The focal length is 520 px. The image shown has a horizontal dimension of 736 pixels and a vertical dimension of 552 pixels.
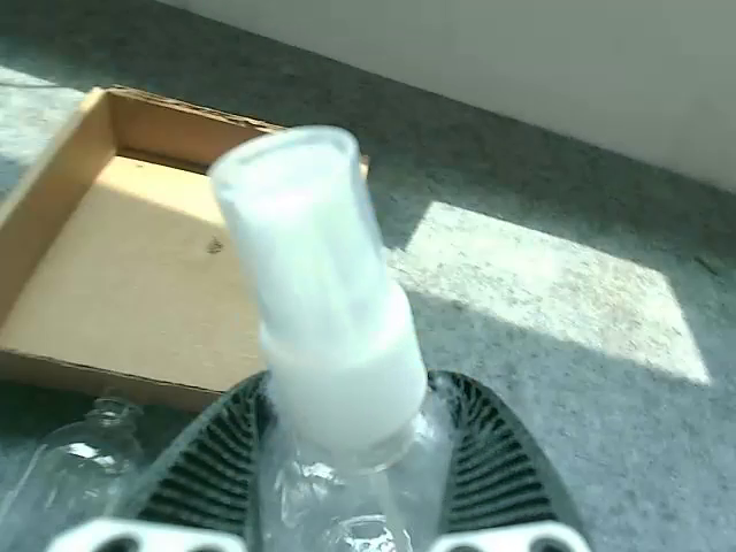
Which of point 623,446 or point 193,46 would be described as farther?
point 193,46

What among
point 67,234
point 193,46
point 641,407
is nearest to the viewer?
point 67,234

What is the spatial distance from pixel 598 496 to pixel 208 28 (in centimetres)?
40.6

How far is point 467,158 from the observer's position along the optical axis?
38.0cm

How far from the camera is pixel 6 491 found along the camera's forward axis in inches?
8.05

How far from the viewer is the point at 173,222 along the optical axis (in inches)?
11.40

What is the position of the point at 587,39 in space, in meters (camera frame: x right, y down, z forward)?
(0.143, -0.165, 0.362)

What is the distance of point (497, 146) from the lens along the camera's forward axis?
395 millimetres

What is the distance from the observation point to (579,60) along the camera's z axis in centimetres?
37.5

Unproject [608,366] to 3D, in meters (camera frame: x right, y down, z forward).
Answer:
(0.134, 0.052, 0.305)

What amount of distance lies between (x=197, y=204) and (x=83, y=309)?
85mm

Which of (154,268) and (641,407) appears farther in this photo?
(641,407)

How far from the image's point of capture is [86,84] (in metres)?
0.335

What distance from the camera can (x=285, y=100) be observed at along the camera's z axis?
0.369m

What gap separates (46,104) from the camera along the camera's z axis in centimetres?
31.9

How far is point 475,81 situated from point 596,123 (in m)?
0.102

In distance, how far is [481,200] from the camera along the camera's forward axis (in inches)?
14.11

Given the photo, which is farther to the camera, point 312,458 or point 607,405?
point 607,405

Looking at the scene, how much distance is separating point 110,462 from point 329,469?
142mm

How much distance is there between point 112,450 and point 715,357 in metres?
0.341

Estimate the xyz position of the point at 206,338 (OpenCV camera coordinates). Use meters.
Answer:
(-0.086, 0.031, 0.256)

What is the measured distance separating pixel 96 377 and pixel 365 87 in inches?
11.20

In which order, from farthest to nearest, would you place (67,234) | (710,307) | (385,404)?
1. (710,307)
2. (67,234)
3. (385,404)
